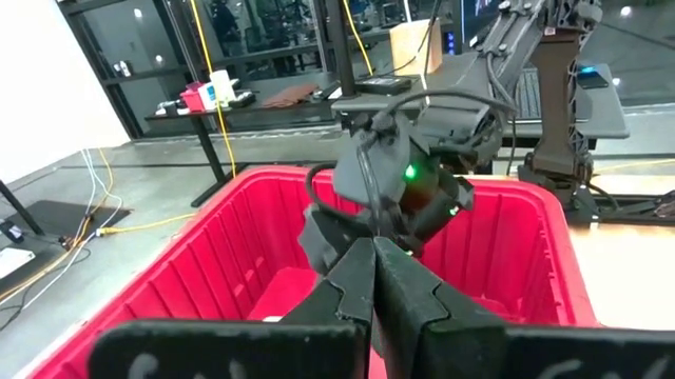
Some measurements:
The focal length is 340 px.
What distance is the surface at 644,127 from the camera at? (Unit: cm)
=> About 269.5 centimeters from the camera.
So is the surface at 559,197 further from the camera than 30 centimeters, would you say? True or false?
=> True.
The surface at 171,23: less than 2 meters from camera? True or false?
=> False.
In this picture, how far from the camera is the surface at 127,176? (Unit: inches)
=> Around 144.8 inches.
